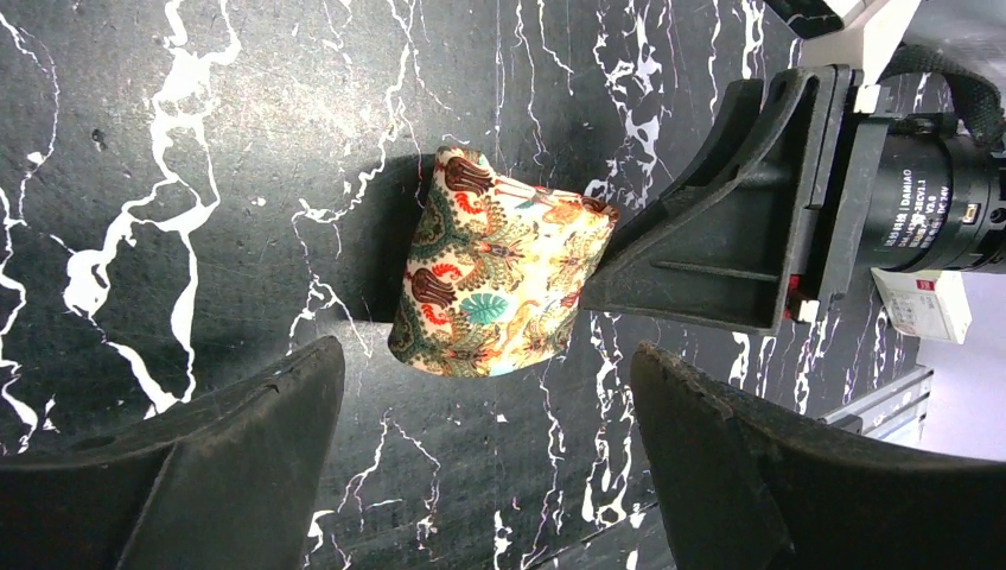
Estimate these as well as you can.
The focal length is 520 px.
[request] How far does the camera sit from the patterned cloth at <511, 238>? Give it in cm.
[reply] About 17.2 centimeters
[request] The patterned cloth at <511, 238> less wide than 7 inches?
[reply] Yep
